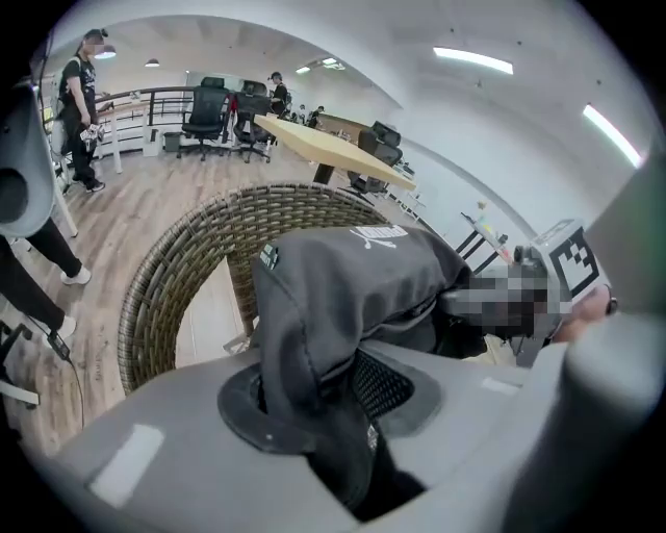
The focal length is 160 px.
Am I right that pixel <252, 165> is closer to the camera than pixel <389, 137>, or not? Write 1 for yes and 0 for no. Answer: 0
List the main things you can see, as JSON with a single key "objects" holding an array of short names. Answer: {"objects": ["woven wicker chair", "dark garment with white print", "black office chairs", "light wood tabletop", "people", "black-and-white square marker", "ceiling lights", "wood-look floor"]}
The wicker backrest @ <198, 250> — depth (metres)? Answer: 0.16
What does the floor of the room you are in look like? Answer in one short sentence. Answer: The floor has a light wood-plank look.
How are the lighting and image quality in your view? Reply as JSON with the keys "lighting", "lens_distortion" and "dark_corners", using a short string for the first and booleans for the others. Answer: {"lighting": "bright indoor lighting from ceiling lights", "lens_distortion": true, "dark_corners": true}
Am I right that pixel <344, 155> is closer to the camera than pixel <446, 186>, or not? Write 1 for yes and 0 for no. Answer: 1
